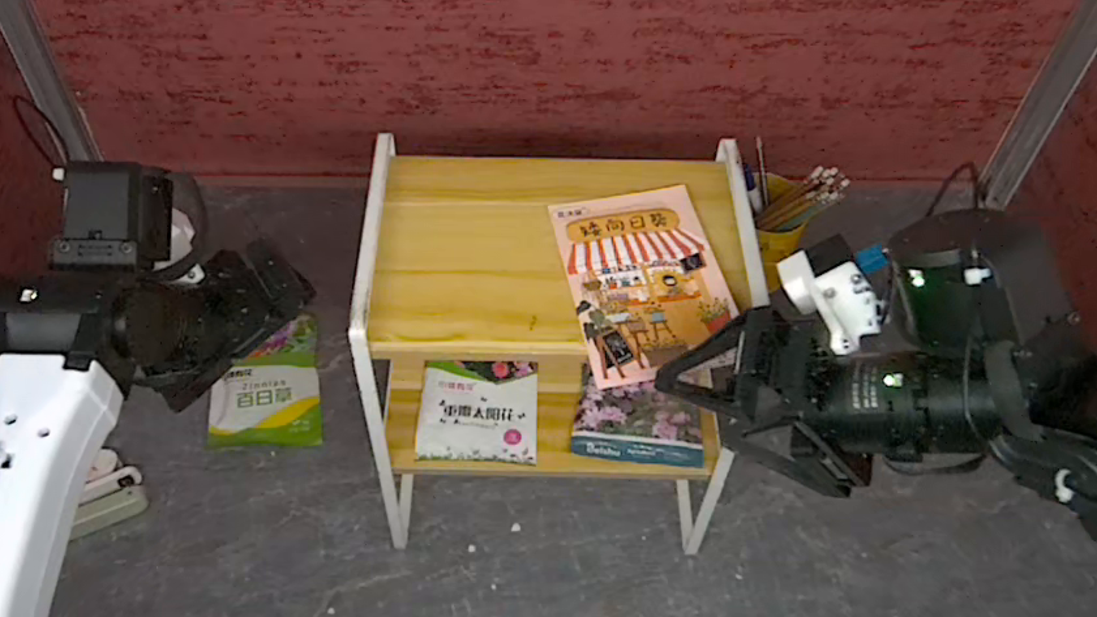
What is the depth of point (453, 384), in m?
0.84
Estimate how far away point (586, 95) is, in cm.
116.7
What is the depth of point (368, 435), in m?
0.75
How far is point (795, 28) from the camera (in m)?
1.08
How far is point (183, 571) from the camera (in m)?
0.91
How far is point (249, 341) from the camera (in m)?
0.68
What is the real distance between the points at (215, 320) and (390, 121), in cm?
57.6
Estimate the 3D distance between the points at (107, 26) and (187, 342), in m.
0.62
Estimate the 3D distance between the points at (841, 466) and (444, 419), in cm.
37.2
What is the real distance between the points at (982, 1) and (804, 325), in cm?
72.3
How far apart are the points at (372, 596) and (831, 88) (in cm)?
79.3
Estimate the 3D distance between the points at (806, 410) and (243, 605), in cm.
60.1
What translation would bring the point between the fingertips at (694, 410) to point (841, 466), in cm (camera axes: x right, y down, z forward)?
7.1, 2.2, -7.1
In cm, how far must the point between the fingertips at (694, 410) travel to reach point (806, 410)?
10.8
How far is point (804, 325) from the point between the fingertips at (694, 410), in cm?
10.9
